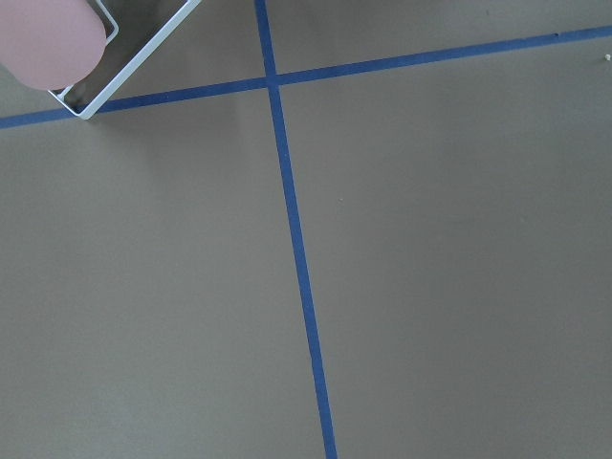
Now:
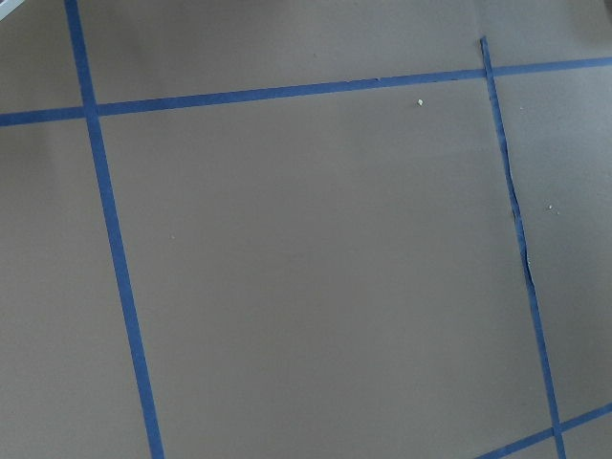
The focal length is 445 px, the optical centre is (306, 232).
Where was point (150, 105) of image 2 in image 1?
[324, 73]
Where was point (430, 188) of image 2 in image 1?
out of view
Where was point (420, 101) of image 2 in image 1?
[607, 56]
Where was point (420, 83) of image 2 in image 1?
[608, 36]
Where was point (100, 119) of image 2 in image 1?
[280, 87]
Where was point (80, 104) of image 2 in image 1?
[263, 75]
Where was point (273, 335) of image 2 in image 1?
[435, 300]
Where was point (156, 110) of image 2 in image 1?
[329, 77]
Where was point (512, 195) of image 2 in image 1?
out of view
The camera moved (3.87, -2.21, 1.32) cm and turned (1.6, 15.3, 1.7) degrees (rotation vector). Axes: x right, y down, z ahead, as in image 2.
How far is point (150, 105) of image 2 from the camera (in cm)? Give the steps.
In image 1: (324, 73)
Lens distortion: small
With the camera's turn undone = (324, 73) rotated by (-1.6, -15.3, -1.7) degrees = (199, 84)
Shift in x = 199 - 150 = 49 px
Pixels from centre = 199 - 306 = -107 px
Depth = (focal length · move right - pixels from centre · move ahead) / shift = (445 · 3.87 - (-107) · 1.32) / 49 = (1722.15 - (-141.24)) / 49 = 1863.39 / 49 = 38.0 cm
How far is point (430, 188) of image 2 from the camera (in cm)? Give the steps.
In image 1: out of view, so can't triangulate
Estimated depth ≈ 45.5 cm
